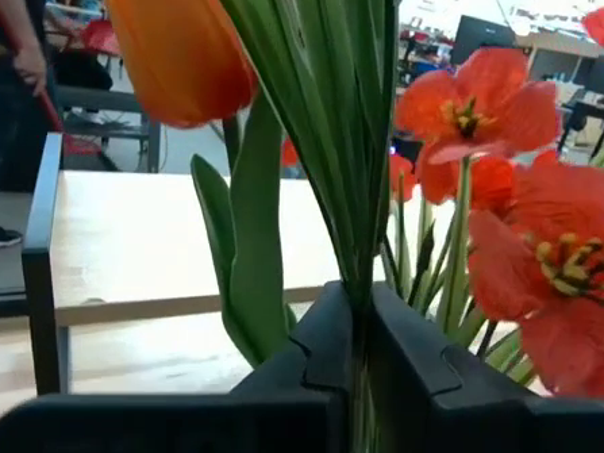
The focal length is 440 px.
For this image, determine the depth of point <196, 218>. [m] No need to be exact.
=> 0.34 meters.
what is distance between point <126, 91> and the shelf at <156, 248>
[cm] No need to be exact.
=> 296 centimeters.
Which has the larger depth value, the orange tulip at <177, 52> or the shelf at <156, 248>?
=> The shelf.
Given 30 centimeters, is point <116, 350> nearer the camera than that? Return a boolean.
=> False
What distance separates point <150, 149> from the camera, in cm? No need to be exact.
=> 304 centimeters.
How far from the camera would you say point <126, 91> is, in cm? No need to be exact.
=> 290 centimeters.
